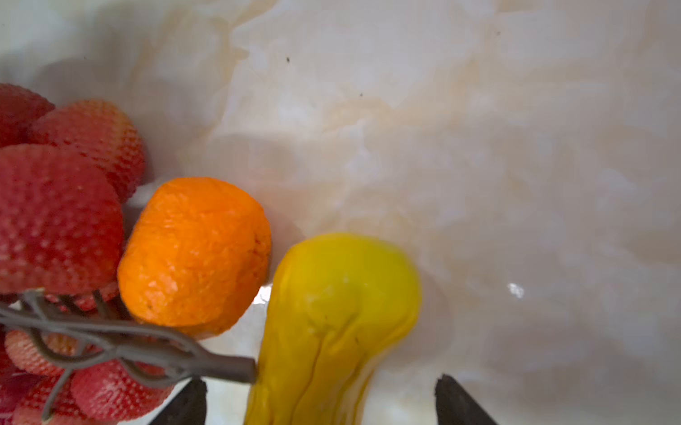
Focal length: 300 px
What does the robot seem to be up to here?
It seems to be reaching for a yellow object lying near some fruit-like items.
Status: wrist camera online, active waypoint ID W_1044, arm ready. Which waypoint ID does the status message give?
W_1044
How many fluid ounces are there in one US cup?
8 fluid ounces
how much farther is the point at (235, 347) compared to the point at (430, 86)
approx. 2.9 centimetres
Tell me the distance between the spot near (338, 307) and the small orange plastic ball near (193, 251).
approx. 4.3 centimetres
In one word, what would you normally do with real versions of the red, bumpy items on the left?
Eat
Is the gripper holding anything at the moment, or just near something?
It doesn't clearly hold anything; its dark fingertips are on either side of the yellow object.
